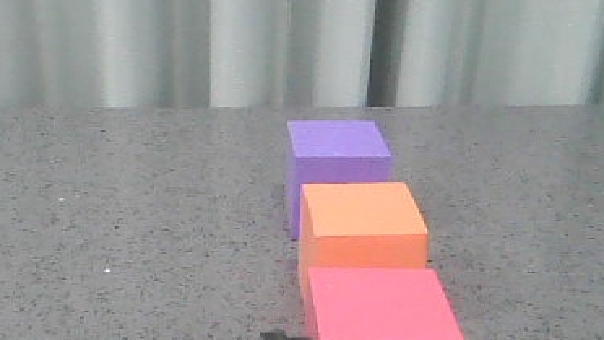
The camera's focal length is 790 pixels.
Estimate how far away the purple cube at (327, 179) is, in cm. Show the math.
Actual span ≈ 6.5 cm
Edge pixels: (286, 179), (388, 179)
Span in pixels = 388 − 286 = 102 px
Distance from the camera = focal length × actual span ÷ span in pixels = 790 × 6.5 ÷ 102 = 50.3 cm
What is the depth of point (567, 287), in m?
0.475
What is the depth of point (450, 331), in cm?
33.2
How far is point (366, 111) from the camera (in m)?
0.728
